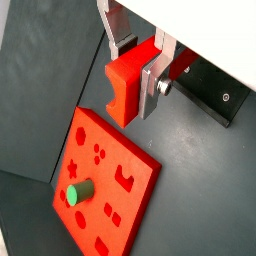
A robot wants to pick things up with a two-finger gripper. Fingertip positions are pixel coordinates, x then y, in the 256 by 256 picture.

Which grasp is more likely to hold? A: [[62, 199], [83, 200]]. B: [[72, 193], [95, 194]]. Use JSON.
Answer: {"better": "B", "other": "finger_hits_object"}

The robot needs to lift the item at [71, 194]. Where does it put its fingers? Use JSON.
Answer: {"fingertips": [[80, 175], [85, 207]]}

